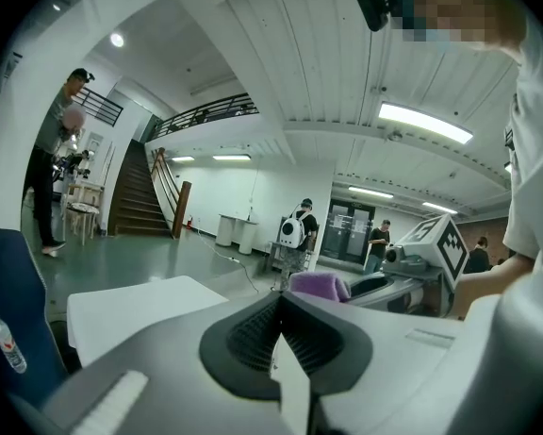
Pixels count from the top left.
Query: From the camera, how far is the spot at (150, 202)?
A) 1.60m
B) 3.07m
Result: B)
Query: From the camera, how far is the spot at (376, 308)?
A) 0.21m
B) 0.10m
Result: B)
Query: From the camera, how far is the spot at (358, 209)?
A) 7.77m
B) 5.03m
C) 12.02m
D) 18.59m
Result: B)
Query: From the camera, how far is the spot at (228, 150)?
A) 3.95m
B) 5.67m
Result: A)
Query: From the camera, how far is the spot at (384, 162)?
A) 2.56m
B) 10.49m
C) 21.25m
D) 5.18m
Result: A)
